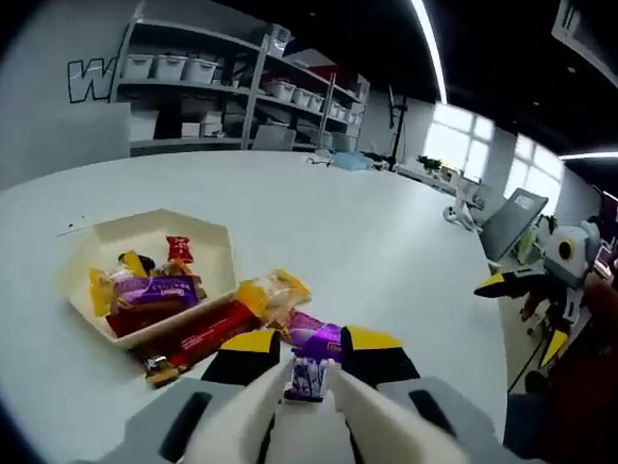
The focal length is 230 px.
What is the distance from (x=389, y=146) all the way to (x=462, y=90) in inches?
89.77

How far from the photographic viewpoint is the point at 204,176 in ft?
1.84

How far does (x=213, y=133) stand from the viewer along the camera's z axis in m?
2.18

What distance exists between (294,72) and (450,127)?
12.703ft

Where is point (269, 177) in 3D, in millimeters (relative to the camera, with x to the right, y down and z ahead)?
(-122, -170, 680)

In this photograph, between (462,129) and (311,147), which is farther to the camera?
(462,129)

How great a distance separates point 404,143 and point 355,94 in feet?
5.71

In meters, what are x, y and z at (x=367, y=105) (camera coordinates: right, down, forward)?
(1.438, -3.085, 4.771)

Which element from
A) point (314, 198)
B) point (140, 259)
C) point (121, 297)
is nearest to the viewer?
point (121, 297)

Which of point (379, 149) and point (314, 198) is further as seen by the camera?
point (379, 149)

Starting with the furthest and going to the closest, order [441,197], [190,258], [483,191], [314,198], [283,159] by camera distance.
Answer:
1. [483,191]
2. [441,197]
3. [283,159]
4. [314,198]
5. [190,258]

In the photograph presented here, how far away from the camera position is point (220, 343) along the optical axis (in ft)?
0.49

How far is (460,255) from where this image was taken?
1.381 ft

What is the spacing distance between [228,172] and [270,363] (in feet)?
2.14

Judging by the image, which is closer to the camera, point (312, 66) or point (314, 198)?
point (314, 198)

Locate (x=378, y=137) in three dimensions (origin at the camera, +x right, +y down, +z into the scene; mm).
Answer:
(1646, -2234, 4849)

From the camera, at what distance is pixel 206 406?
0.05 metres

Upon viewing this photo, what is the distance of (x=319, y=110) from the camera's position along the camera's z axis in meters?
3.09

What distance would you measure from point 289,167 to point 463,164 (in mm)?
5023

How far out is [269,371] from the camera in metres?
0.07

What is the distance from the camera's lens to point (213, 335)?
0.478 feet

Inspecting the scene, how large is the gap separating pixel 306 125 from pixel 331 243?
3667mm

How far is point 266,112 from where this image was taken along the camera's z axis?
9.610ft
